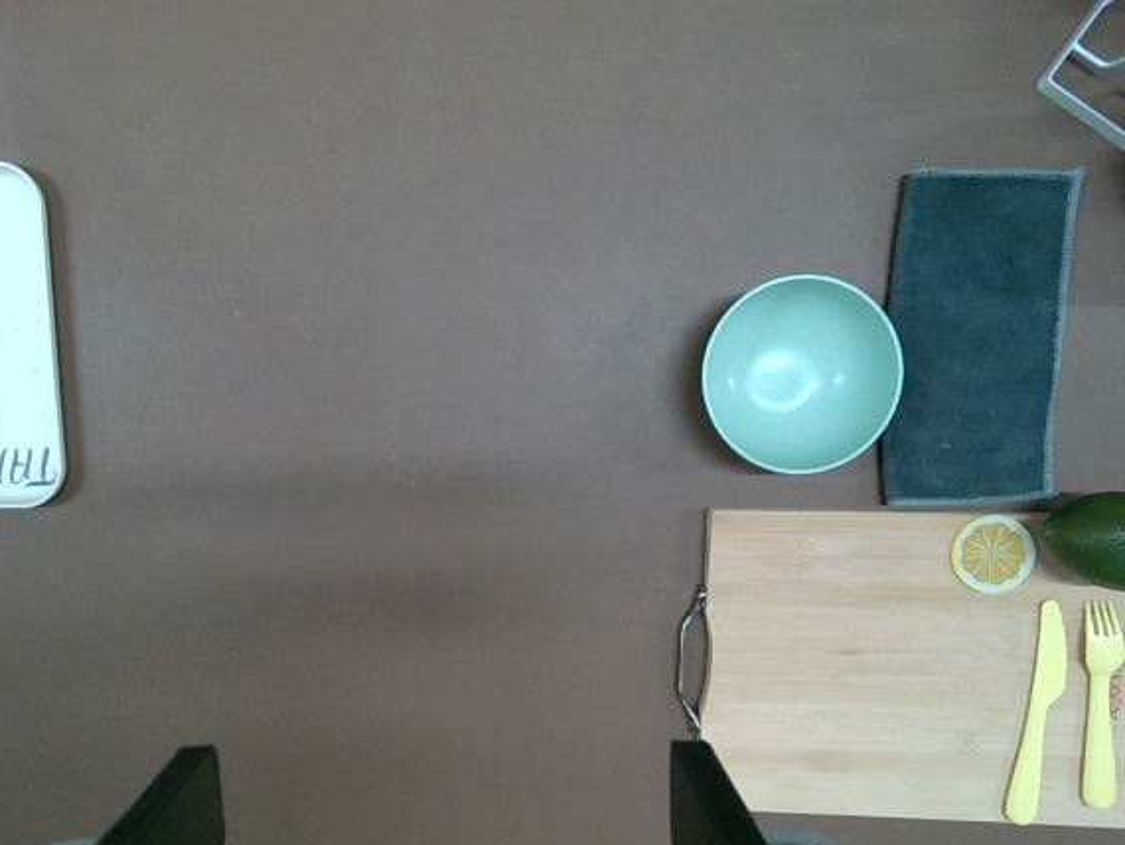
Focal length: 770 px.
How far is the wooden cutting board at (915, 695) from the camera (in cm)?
59.3
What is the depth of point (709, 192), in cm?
55.0
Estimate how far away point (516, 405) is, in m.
0.575
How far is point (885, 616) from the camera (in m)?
0.564
